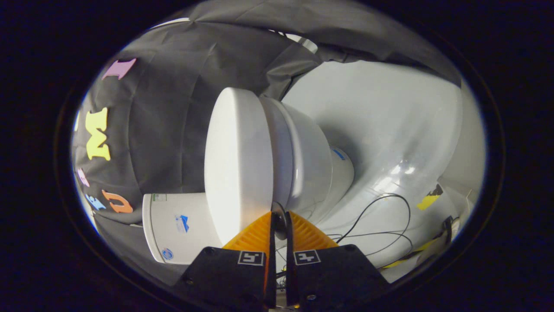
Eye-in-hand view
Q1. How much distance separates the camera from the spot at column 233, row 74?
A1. Somewhere near 706 millimeters.

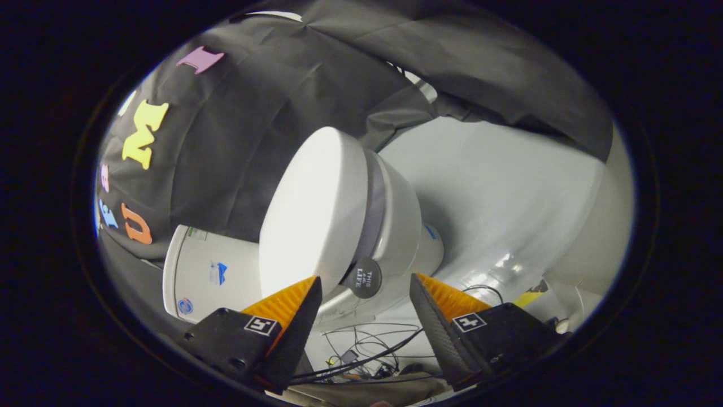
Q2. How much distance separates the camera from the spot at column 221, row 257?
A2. Somewhere near 393 millimeters.

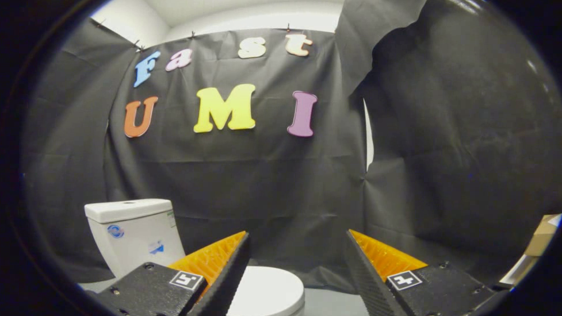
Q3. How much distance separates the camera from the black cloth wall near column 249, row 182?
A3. Somewhere near 1098 millimeters.

